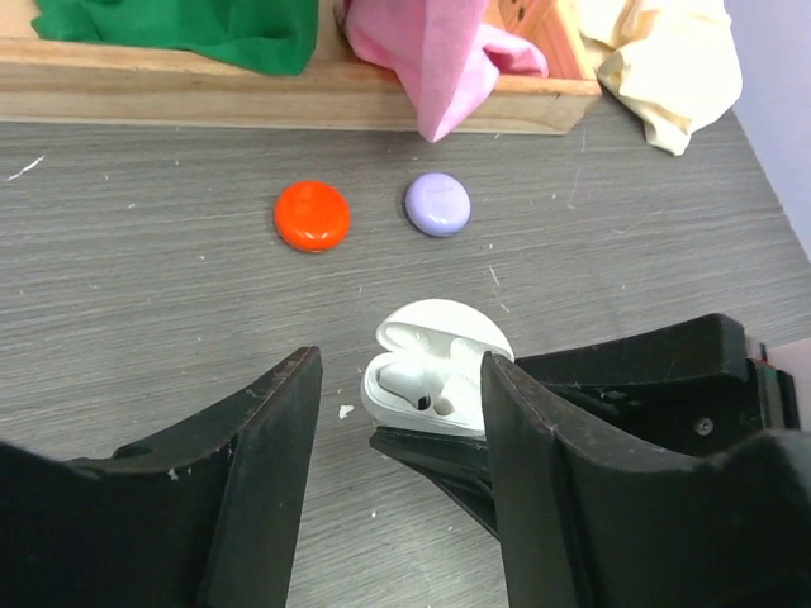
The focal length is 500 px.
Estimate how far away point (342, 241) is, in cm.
34.4
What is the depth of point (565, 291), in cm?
39.2
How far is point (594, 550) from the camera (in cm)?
6.4
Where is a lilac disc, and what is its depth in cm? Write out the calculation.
Pixel: (437, 202)
Edges: (414, 181), (460, 227)
Size in pixels = sqrt((460 - 414)^2 + (227 - 181)^2) = 65 px
Physical size: about 4.7 cm
Distance from the camera = focal length * physical size / size in pixels = 500 * 4.7 / 65 = 36.2 cm
